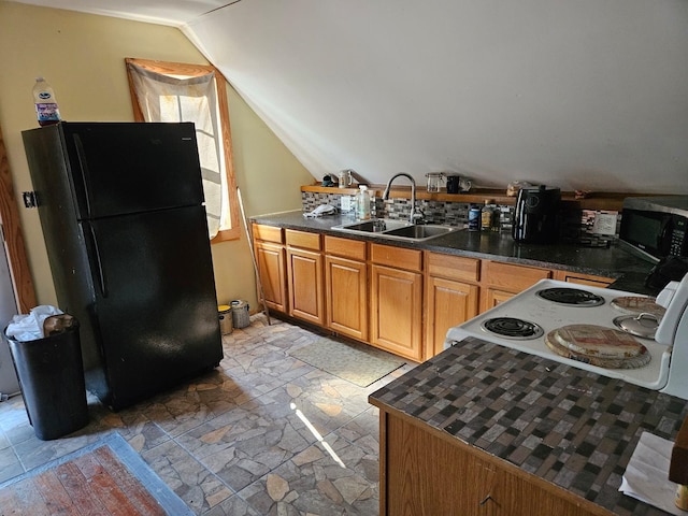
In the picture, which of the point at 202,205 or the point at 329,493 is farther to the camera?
the point at 202,205

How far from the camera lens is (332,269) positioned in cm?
336

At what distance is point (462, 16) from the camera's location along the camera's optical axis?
203 cm

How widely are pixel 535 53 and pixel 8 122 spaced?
2.93 m

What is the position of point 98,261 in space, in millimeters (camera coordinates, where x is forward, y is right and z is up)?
(2412, -1313, -20)

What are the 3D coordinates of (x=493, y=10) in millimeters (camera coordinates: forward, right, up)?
(1930, 641, 1059)

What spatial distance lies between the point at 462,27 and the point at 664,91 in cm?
90

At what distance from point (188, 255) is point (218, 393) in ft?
2.91

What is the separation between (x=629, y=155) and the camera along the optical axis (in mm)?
2316

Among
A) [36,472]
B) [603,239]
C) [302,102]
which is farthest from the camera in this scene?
[302,102]

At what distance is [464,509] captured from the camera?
1.00 metres

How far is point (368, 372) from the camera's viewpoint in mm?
3035

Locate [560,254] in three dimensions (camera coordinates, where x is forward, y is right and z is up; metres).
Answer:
(2.40, 1.15, 0.02)

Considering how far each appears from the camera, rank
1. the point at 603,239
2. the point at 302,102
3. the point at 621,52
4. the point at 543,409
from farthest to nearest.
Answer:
the point at 302,102 > the point at 603,239 > the point at 621,52 > the point at 543,409

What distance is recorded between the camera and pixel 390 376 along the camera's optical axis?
9.75ft

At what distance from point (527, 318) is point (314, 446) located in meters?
1.33

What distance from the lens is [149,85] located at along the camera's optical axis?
10.5ft

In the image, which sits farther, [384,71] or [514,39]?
[384,71]

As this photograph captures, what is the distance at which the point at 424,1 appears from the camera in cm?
206

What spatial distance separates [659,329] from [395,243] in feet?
6.28

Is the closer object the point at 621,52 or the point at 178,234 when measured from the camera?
the point at 621,52

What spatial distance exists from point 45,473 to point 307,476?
127cm

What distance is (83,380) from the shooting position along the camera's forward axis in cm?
250
